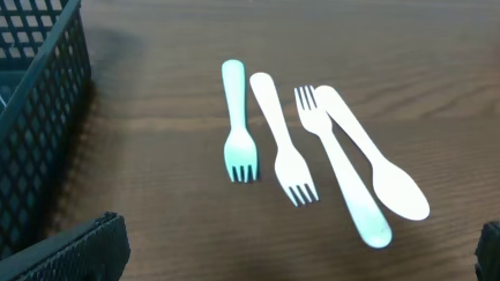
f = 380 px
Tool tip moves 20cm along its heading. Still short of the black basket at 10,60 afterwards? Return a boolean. True
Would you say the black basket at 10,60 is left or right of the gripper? Left
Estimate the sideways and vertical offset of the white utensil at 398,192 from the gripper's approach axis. Right: 7.5cm; down: 10.5cm
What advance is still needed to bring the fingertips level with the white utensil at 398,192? 16.2cm
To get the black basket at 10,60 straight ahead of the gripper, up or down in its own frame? Down
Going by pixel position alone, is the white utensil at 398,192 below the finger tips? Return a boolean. False
